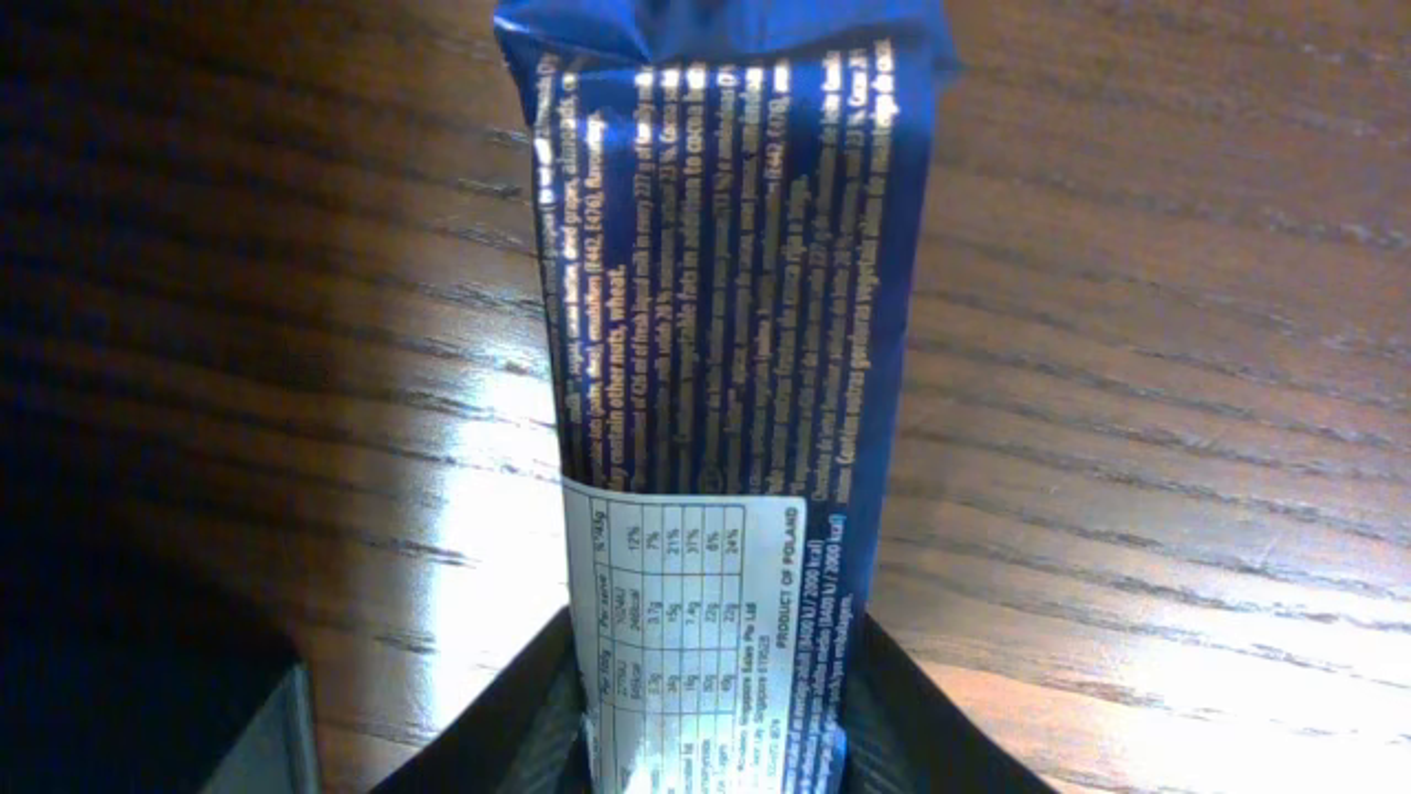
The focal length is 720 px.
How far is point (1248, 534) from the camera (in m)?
0.091
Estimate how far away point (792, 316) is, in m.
0.061
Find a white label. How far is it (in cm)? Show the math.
Pixel: (684, 561)
Endpoints: (576, 636), (794, 636)
Size in pixels = 794 - 576 = 218 px
Actual size ≈ 2.2 cm
Depth = focal length × actual size / size in pixels = 720 × 2.2 / 218 = 7.3 cm
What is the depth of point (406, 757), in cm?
10.7
